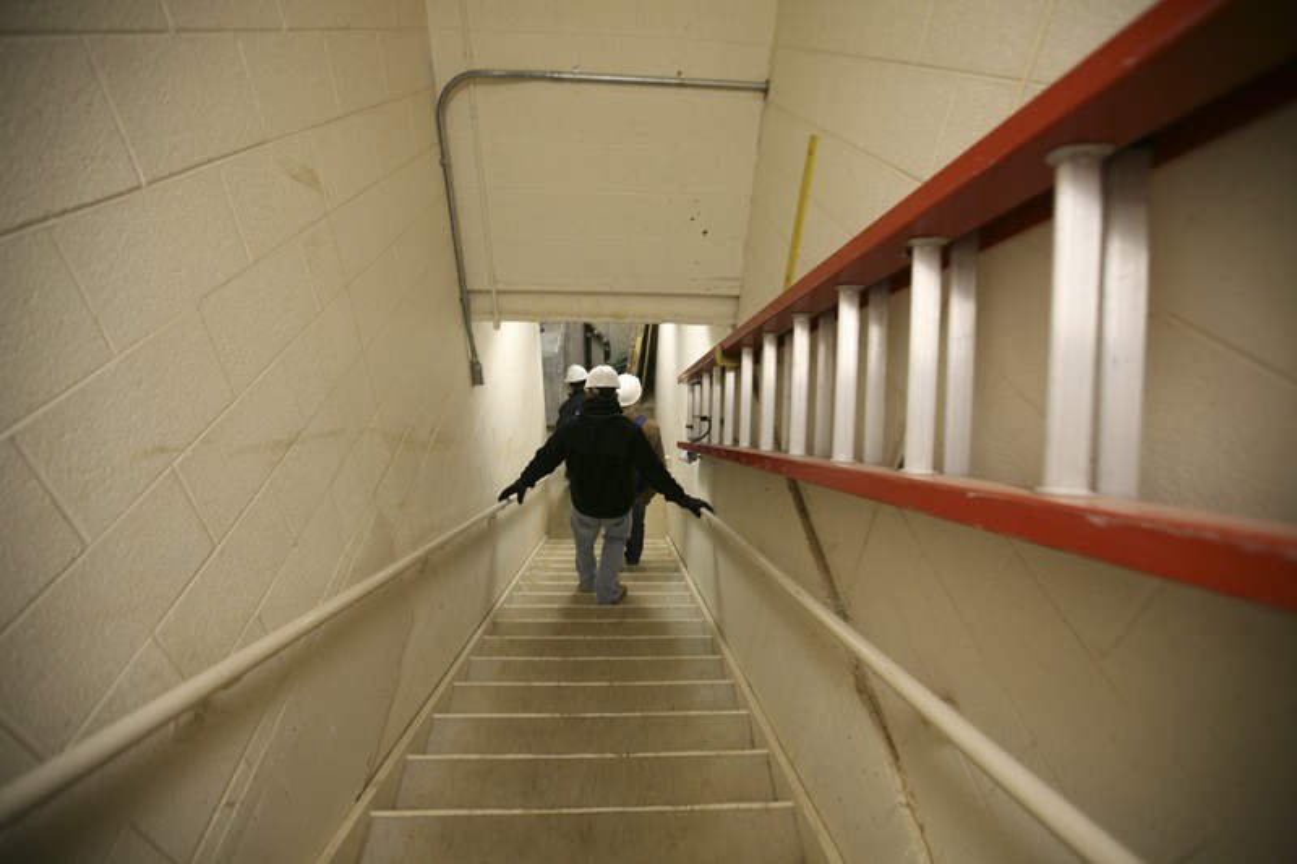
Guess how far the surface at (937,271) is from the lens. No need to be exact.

0.9 m.

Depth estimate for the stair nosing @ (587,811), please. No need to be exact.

1.5 m, roughly.

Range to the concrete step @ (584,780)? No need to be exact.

Roughly 1.6 m from the viewpoint.

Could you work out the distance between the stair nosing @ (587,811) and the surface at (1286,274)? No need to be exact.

Roughly 1.7 m in a straight line.

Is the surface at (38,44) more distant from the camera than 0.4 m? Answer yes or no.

Yes.

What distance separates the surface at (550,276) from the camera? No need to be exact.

Depth: 2.3 m.

